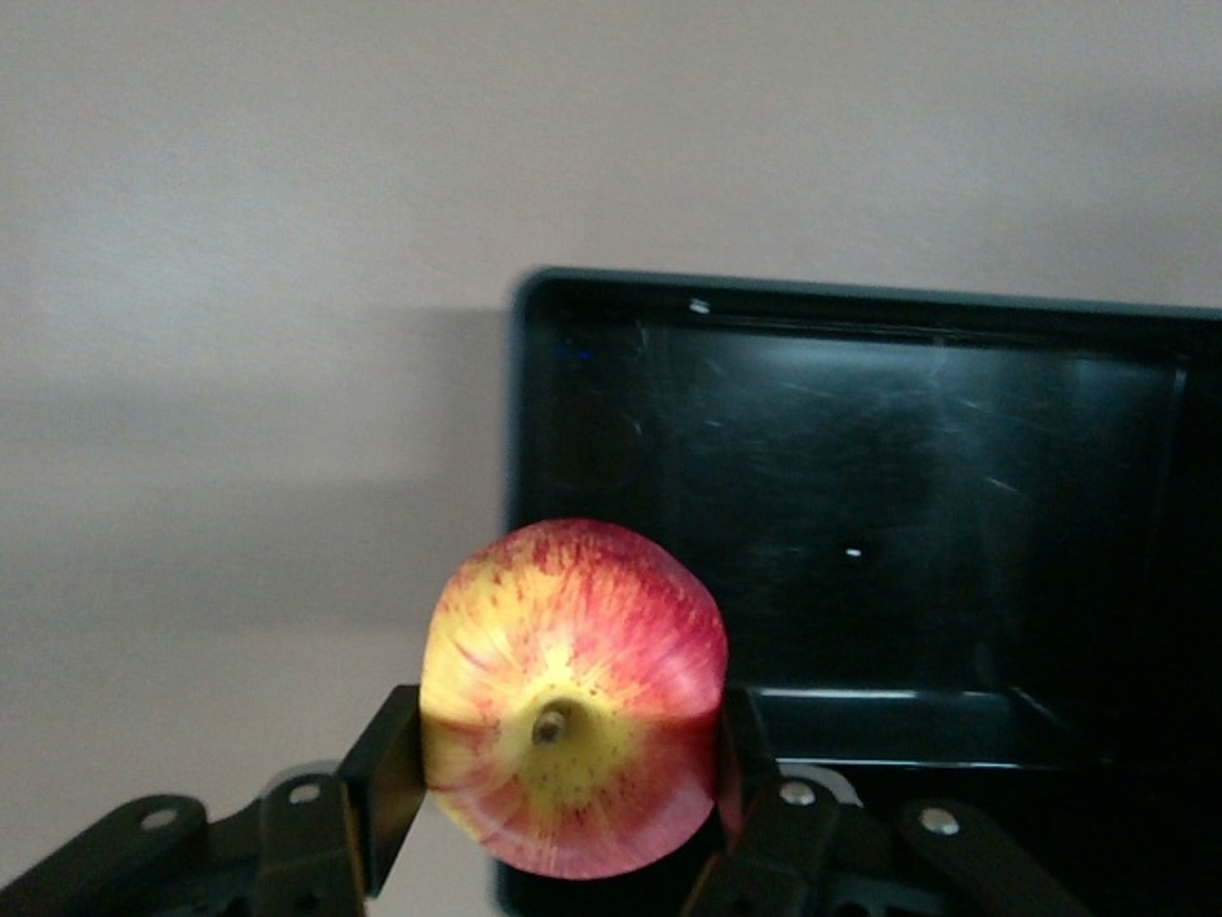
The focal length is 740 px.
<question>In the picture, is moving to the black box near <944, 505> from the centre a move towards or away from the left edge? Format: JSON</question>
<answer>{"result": "away from"}</answer>
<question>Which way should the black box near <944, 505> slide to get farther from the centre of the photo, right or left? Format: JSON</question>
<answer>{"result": "right"}</answer>
